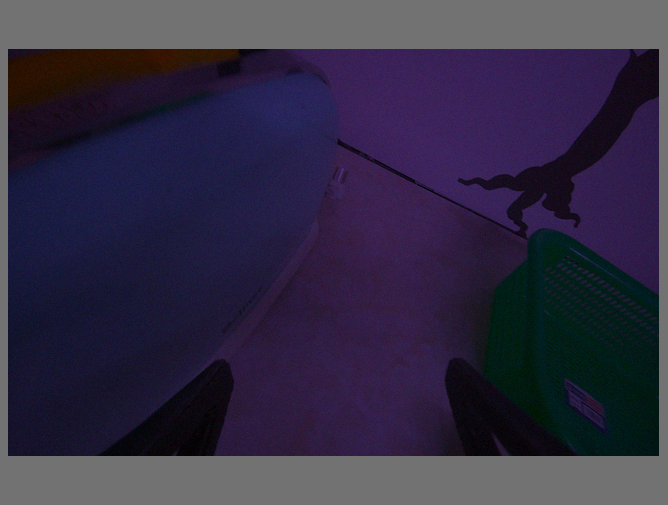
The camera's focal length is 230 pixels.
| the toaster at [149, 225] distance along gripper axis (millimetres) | 12 |
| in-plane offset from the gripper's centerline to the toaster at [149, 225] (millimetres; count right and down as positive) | -66, -57 |
